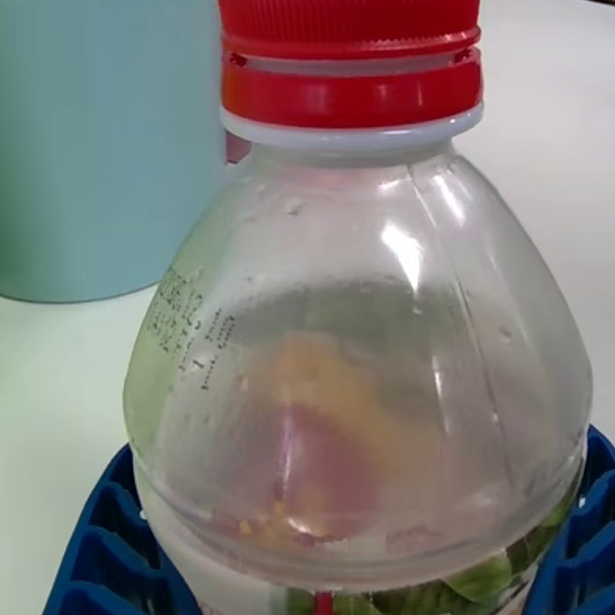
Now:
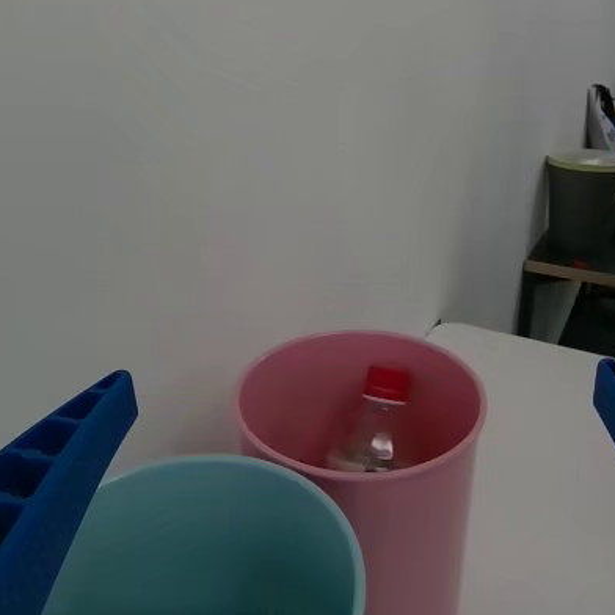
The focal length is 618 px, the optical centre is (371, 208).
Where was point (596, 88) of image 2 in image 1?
out of view
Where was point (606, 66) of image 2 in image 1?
out of view
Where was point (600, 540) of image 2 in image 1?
[544, 96]
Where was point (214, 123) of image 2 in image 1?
out of view
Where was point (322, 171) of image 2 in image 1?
out of view
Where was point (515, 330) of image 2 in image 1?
hidden
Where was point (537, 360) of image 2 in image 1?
out of view
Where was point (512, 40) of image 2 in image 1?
out of view
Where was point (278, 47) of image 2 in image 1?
out of view
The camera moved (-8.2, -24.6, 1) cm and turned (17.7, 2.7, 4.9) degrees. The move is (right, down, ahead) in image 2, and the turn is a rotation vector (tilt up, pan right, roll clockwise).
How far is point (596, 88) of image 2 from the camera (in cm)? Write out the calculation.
Same point in image 1: out of view, so can't triangulate
Depth by eye ~ 228.0 cm
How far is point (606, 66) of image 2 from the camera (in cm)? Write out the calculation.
Same point in image 1: out of view, so can't triangulate
Depth by eye ~ 257.8 cm
